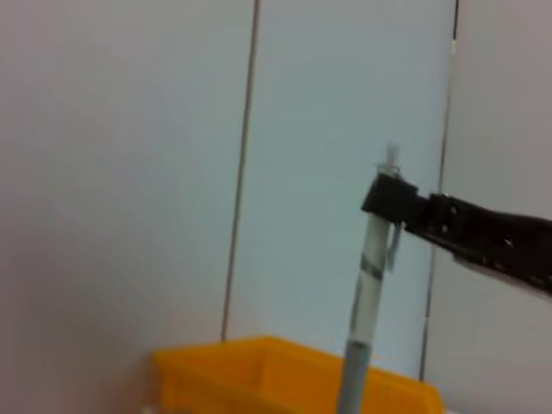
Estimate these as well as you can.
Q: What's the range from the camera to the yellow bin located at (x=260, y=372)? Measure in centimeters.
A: roughly 51.2 cm
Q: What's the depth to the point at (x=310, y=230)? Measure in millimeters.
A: roughly 571 mm
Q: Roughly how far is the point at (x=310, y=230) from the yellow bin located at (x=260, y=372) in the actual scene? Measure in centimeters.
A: roughly 15.7 cm
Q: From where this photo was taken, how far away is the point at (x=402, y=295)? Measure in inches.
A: roughly 28.6 in
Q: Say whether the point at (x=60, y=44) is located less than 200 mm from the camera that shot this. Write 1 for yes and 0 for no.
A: 0
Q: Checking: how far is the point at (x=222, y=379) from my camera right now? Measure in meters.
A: roughly 0.380 m
